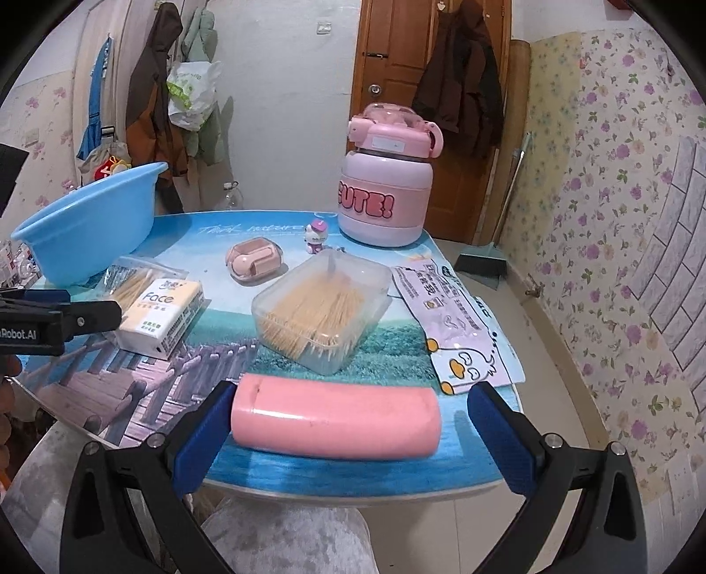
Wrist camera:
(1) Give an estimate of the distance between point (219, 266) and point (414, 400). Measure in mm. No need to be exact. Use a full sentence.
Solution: The vector from point (219, 266) to point (414, 400) has a length of 216 millimetres.
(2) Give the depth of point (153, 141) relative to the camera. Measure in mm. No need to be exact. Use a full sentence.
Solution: The distance from the camera to point (153, 141) comes out to 745 millimetres.
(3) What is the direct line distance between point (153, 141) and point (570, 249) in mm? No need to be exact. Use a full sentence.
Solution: The distance separating point (153, 141) and point (570, 249) is roughly 1819 millimetres.
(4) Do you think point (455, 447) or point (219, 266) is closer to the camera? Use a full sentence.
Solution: Of point (455, 447) and point (219, 266), the shallower in depth is point (455, 447).
